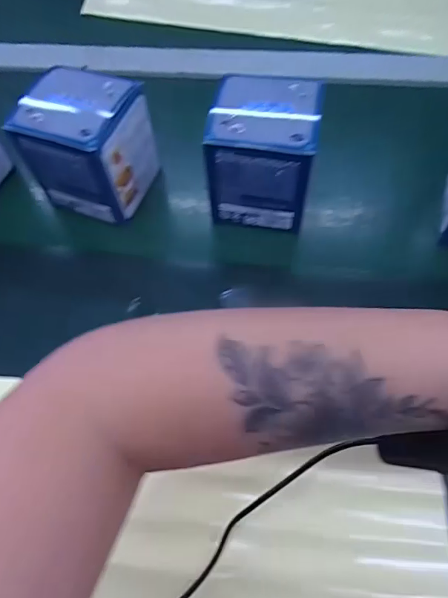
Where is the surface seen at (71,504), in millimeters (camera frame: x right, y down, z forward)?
(-48, 64, 130)

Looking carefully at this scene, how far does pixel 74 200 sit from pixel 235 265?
0.157m

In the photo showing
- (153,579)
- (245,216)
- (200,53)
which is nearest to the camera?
(153,579)

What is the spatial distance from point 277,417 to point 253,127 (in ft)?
0.747

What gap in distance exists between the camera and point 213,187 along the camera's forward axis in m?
0.344

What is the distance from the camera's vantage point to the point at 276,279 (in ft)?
1.293

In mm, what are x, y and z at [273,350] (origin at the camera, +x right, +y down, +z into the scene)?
(17, 18, 148)

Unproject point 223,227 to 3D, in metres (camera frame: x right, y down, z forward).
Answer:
(0.000, -0.066, 0.384)

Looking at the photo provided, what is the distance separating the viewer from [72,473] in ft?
0.434

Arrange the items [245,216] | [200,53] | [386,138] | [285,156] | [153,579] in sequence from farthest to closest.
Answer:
[200,53] > [386,138] > [245,216] > [285,156] > [153,579]

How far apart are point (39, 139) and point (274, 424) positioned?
28.7 cm

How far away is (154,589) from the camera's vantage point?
0.839 ft

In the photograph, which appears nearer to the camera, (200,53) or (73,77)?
(73,77)

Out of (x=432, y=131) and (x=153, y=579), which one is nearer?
(x=153, y=579)

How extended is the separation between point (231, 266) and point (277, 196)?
0.296 feet

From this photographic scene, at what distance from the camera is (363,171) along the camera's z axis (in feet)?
1.380

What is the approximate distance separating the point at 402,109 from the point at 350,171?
70 mm

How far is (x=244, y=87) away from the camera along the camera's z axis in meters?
0.323

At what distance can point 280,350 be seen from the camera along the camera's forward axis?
148 mm

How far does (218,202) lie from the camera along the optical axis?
1.171 feet

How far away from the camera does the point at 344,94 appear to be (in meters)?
0.407

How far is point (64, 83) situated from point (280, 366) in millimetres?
312

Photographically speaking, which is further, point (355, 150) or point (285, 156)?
point (355, 150)
